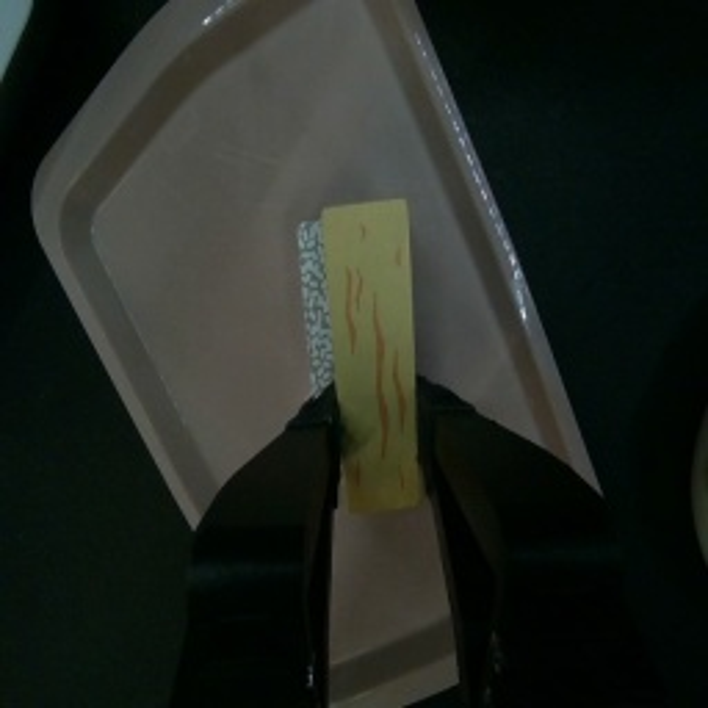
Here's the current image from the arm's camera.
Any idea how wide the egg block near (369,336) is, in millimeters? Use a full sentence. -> The physical width of the egg block near (369,336) comes out to 22 millimeters.
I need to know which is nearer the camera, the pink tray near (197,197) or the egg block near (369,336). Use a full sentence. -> Between the pink tray near (197,197) and the egg block near (369,336), the lens is nearest to the egg block.
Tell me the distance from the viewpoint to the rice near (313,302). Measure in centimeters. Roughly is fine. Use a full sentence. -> Relative to the camera, the rice near (313,302) sits at a depth of 14 centimeters.
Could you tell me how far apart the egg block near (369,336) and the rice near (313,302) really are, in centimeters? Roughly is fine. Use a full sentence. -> From the egg block near (369,336) to the rice near (313,302) it is 3 centimeters.
